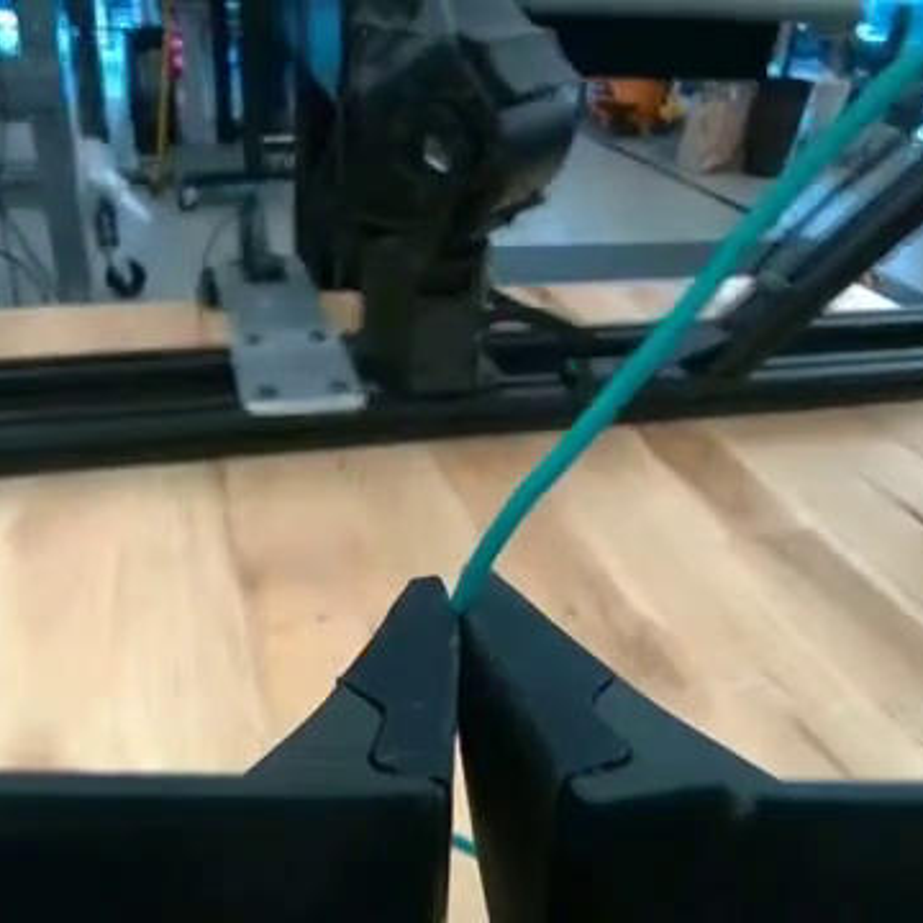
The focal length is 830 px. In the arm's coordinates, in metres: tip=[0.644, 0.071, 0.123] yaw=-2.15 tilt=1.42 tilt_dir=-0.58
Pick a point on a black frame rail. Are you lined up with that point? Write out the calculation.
Black frame rail: at (60, 408)
Spot straight below the gripper: below the picture
Error right in the picture ≈ -0.151 m
Error up in the picture ≈ 0.250 m
Picture right, in the arm's axes = (cos(yaw), sin(yaw)) = (cos(-2.15), sin(-2.15)) = (-0.547, -0.837)
Picture up, in the arm's axes = (-sin(yaw), cos(yaw)) = (0.837, -0.547)
Move = error right × picture right + error up × picture up = -0.151 × (-0.547, -0.837) + 0.250 × (0.837, -0.547) = (0.292, -0.010) m
Target = tip + move = (0.644, 0.071) + (0.292, -0.010) = (0.936, 0.061) m
Length of the move = √(0.292² + (-0.010)²) = 0.292 m
Lined up (within 0.02 m)? 0.292 ≥ 0.02, so no
